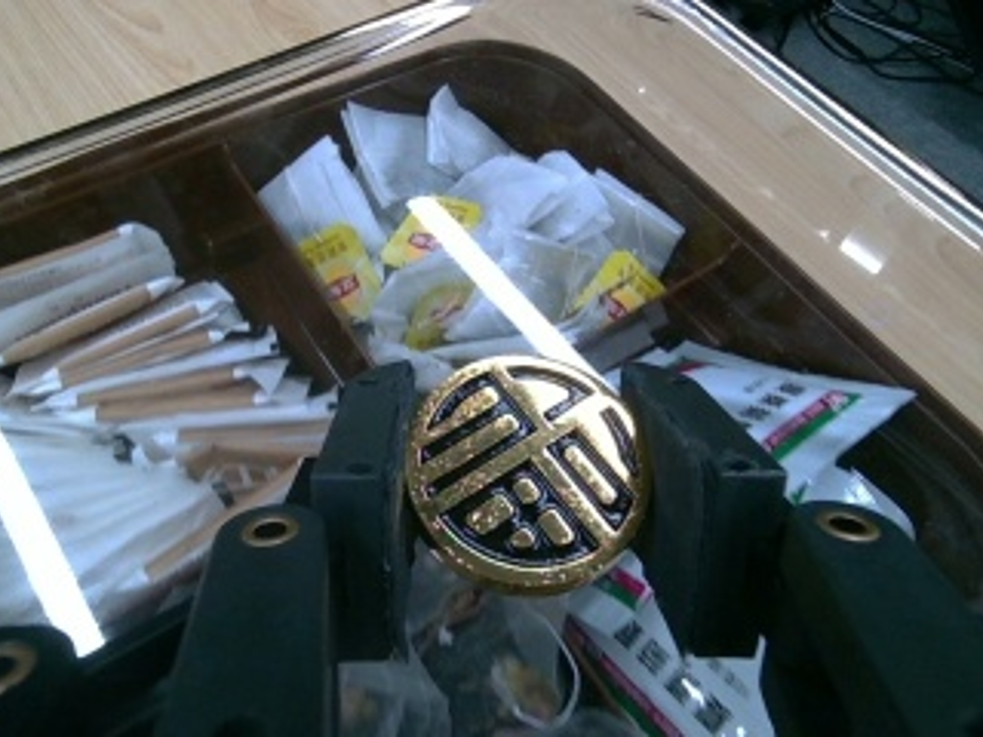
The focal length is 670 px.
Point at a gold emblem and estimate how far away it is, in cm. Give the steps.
Position in the image: (526, 477)
Endpoints: (526, 357), (526, 591)
Size in pixels = 591 − 357 = 234 px
True size ≈ 3.2 cm
Distance from the camera = focal length × true size / size in pixels = 670 × 3.2 / 234 = 9.2 cm
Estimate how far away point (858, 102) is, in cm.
139.5
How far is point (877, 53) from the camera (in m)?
1.476
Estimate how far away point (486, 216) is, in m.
0.217
